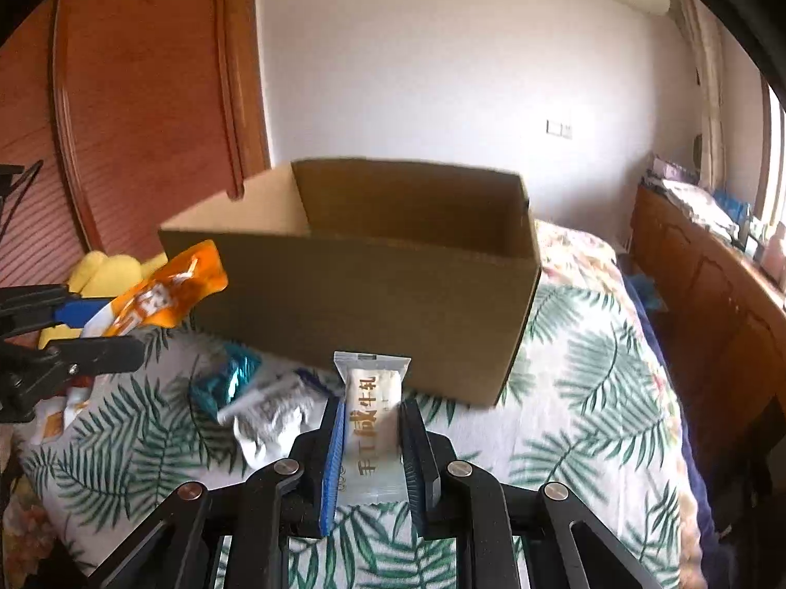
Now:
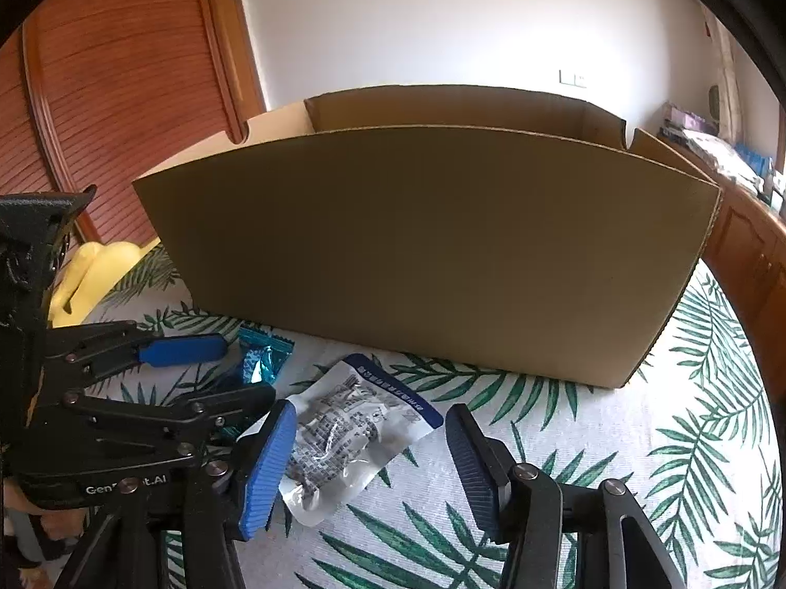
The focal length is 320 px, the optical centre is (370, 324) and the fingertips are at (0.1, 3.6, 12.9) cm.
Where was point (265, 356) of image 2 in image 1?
[242, 364]
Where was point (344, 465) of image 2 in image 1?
[281, 433]
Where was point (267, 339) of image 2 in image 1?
[243, 352]
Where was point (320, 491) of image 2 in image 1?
[265, 446]
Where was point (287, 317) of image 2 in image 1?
[259, 338]
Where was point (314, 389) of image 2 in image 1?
[271, 387]
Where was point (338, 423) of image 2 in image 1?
[282, 408]
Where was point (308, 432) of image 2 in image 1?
[263, 412]
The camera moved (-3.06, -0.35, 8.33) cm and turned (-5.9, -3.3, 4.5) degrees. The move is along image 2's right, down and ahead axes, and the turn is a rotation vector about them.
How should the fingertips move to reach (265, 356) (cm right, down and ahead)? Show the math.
Same point in image 1: (242, 364)
Lens distortion: too large to triangulate
Estimated depth ≈ 17.2 cm
Right of the camera ≈ -5.9 cm
Down from the camera ≈ 1.8 cm
From the fingertips = (right, down, depth) − fingertips = (-5.9, 1.8, 17.2) − (0.1, 3.6, 12.9) = (-6.0, -1.8, 4.3) cm
Between the fingers? no
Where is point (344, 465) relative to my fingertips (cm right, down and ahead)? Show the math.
Same point in image 1: (281, 433)
Lens distortion: small
Corrected for the turn = (281, 433) rotated by (5.9, 3.3, -4.5) degrees = (310, 402)
Shift in y = 402 − 465 = -63 px
Pixels from centre = 402 − 324 = 78 px
Depth = (focal length × move down − pixels from centre × move ahead) / shift = (320 × (-0.35) − 78 × 8.33) / (-63) = (-112 − 649.74) / (-63) = -761.74 / (-63) = 12.1 cm
Right of the camera ≈ -1.0 cm
Down from the camera ≈ 5.8 cm
From the fingertips = (right, down, depth) − fingertips = (-1.0, 5.8, 12.1) − (0.1, 3.6, 12.9) = (-1.1, 2.2, -0.8) cm
Between the fingers? no
